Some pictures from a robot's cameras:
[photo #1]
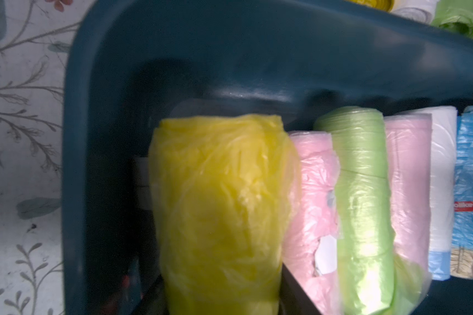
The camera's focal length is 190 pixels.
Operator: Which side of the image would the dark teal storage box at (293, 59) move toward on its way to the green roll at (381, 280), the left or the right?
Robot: right
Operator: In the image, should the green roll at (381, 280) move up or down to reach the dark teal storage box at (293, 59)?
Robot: up
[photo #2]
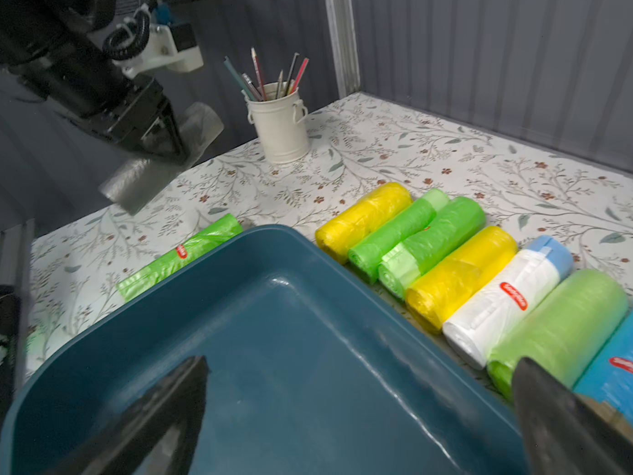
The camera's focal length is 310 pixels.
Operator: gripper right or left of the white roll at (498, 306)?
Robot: left
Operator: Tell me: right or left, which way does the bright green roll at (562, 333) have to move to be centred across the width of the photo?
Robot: left
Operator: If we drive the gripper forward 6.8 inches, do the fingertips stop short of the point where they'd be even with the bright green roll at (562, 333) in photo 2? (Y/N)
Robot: N
